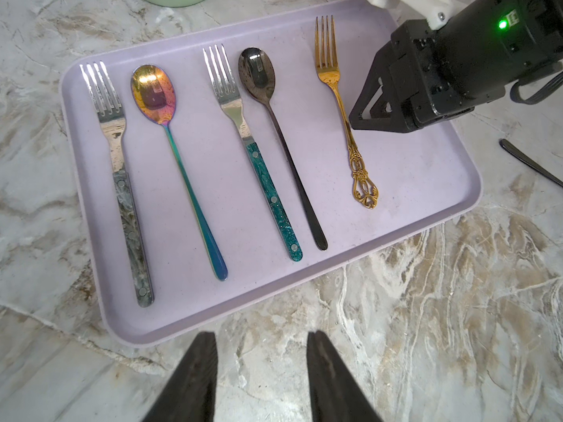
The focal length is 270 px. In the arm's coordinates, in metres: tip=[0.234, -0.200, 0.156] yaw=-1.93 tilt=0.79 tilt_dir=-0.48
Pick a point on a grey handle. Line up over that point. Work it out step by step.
Grey handle: pixel (140, 270)
Going straight down, the gripper lands at: (246, 308)
Offset right in the picture: about -0.090 m
Offset up in the picture: about 0.028 m
Picture right, in the arm's axes = (cos(yaw), sin(yaw)) = (cos(-1.93), sin(-1.93)) = (-0.352, -0.936)
Picture up, in the arm's axes = (-sin(yaw), cos(yaw)) = (0.936, -0.352)
Move = offset right * picture right + offset up * picture up = -0.090 * (-0.352, -0.936) + 0.028 * (0.936, -0.352) = (0.058, 0.074) m
New position = tip + move = (0.234, -0.200) + (0.058, 0.074) = (0.292, -0.126) m
Distance to move = sqrt(0.058^2 + 0.074^2) = 0.094 m
Lined up to begin with (within 0.02 m)? 0.094 >= 0.02, so no
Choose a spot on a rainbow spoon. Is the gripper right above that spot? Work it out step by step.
Rainbow spoon: pixel (153, 89)
Going straight down, the gripper lands at: (246, 308)
Offset right in the picture: about -0.095 m
Offset up in the picture: about 0.185 m
Picture right, in the arm's axes = (cos(yaw), sin(yaw)) = (cos(-1.93), sin(-1.93)) = (-0.352, -0.936)
Picture up, in the arm's axes = (-sin(yaw), cos(yaw)) = (0.936, -0.352)
Move = offset right * picture right + offset up * picture up = -0.095 * (-0.352, -0.936) + 0.185 * (0.936, -0.352) = (0.207, 0.024) m
New position = tip + move = (0.234, -0.200) + (0.207, 0.024) = (0.441, -0.176) m
Distance to move = sqrt(0.207^2 + 0.024^2) = 0.208 m
Lined up (within 0.02 m)? 0.208 >= 0.02, so no
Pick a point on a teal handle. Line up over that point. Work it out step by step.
Teal handle: pixel (274, 201)
Going straight down, the gripper lands at: (246, 308)
Offset right in the picture: about 0.024 m
Offset up in the picture: about 0.088 m
Picture right, in the arm's axes = (cos(yaw), sin(yaw)) = (cos(-1.93), sin(-1.93)) = (-0.352, -0.936)
Picture up, in the arm's axes = (-sin(yaw), cos(yaw)) = (0.936, -0.352)
Move = offset right * picture right + offset up * picture up = 0.024 * (-0.352, -0.936) + 0.088 * (0.936, -0.352) = (0.074, -0.053) m
New position = tip + move = (0.234, -0.200) + (0.074, -0.053) = (0.308, -0.253) m
Distance to move = sqrt(0.074^2 + (-0.053)^2) = 0.091 m
Lined up to begin with (within 0.02 m)? 0.091 >= 0.02, so no
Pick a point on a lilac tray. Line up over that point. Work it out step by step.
Lilac tray: pixel (424, 173)
Going straight down, the gripper lands at: (246, 308)
Offset right in the picture: about 0.187 m
Offset up in the picture: about 0.124 m
Picture right, in the arm's axes = (cos(yaw), sin(yaw)) = (cos(-1.93), sin(-1.93)) = (-0.352, -0.936)
Picture up, in the arm's axes = (-sin(yaw), cos(yaw)) = (0.936, -0.352)
Move = offset right * picture right + offset up * picture up = 0.187 * (-0.352, -0.936) + 0.124 * (0.936, -0.352) = (0.050, -0.219) m
New position = tip + move = (0.234, -0.200) + (0.050, -0.219) = (0.284, -0.419) m
Distance to move = sqrt(0.050^2 + (-0.219)^2) = 0.225 m
Lined up to begin with (within 0.02 m)? 0.225 >= 0.02, so no
